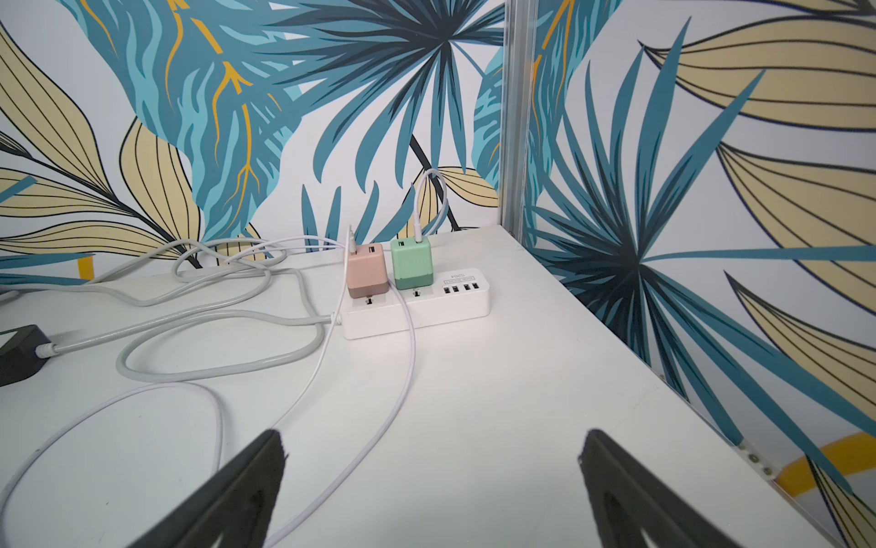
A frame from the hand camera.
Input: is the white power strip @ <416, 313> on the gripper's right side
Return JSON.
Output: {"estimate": false}
